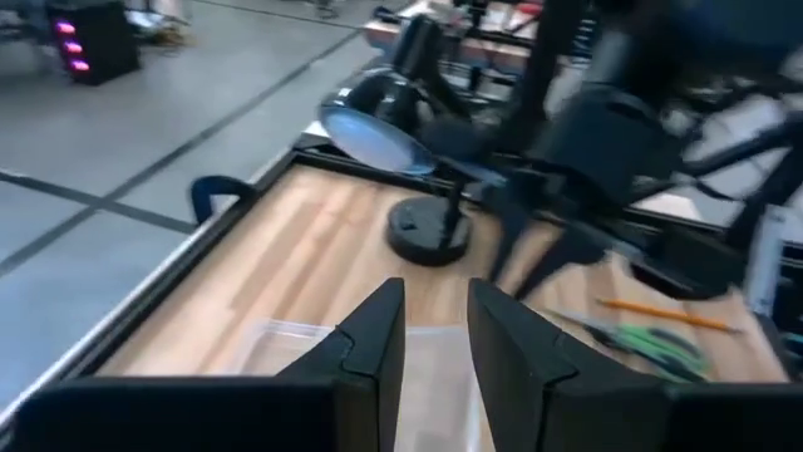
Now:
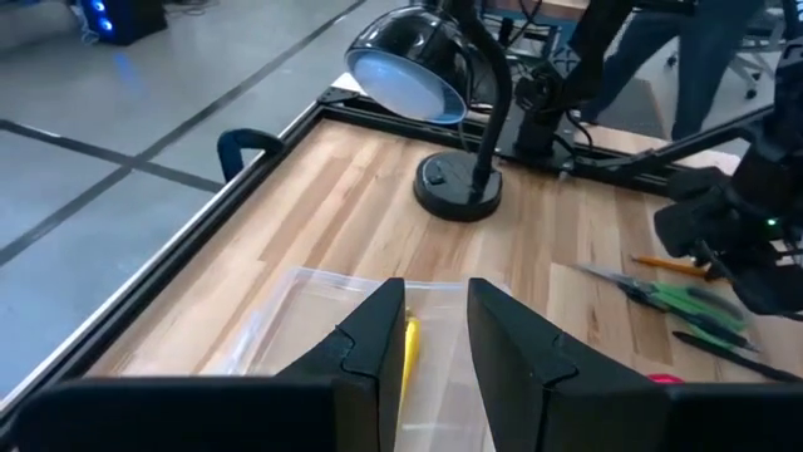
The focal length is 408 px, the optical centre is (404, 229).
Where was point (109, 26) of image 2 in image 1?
[85, 67]
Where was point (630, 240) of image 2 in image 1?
[595, 283]
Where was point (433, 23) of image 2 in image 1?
[401, 82]
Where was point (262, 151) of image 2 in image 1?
[234, 196]
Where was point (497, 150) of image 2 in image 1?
[466, 195]
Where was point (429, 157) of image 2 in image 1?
[401, 203]
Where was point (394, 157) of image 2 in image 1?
[366, 202]
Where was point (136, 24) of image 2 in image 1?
[107, 65]
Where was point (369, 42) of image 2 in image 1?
[340, 99]
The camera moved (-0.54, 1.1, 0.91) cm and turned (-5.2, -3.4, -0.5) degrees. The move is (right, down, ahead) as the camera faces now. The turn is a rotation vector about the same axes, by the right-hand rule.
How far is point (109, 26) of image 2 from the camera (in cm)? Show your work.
Match in image 1: (85, 67)
Lens distortion: small
With the camera's turn undone = (85, 67) rotated by (5.2, 3.4, 0.5) degrees = (112, 28)
Disparity in x = 112 - 109 = 3 px, too small to triangulate
Estimated depth ≈ 285.0 cm
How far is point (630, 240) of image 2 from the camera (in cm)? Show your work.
Match in image 1: (595, 283)
Lens distortion: small
With the camera's turn undone = (595, 283) rotated by (5.2, 3.4, 0.5) degrees = (623, 249)
Disparity in y = 249 - 240 = 9 px, too small to triangulate
Estimated depth ≈ 55.0 cm
